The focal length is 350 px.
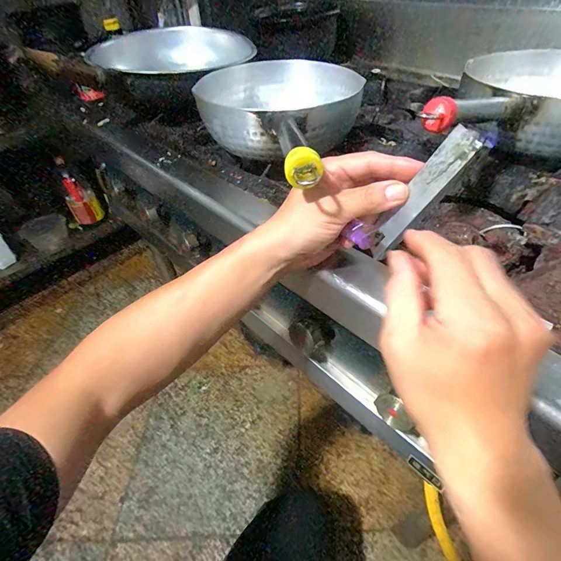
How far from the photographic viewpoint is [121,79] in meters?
0.592

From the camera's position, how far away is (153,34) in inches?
30.58

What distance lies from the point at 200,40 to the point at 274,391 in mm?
965

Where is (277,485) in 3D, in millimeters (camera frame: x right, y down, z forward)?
(-9, 546, 919)

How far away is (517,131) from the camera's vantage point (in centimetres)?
43.8

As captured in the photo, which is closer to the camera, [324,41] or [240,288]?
[240,288]

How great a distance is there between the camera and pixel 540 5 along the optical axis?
61.6 centimetres

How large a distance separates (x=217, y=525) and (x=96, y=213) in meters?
1.151

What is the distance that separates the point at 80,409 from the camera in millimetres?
313

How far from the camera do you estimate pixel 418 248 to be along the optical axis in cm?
22.4

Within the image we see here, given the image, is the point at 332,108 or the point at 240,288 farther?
the point at 332,108

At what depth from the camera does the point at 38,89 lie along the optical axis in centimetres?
61.6

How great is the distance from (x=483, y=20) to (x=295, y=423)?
1.058m

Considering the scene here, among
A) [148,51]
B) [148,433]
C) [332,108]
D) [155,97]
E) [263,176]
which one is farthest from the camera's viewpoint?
[148,433]

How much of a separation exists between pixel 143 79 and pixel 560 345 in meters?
0.699

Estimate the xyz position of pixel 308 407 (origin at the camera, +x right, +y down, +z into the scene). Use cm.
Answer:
(8.6, 38.6, 105.5)

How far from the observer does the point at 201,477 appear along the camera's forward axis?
0.948m

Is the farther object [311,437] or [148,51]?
[311,437]

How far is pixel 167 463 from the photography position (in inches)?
38.42

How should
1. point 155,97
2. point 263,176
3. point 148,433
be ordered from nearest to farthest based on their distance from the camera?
point 263,176, point 155,97, point 148,433

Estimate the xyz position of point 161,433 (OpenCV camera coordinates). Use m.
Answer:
(-0.357, 0.461, 1.038)

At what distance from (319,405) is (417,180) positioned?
89.7cm

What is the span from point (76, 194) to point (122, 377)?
1.195 metres
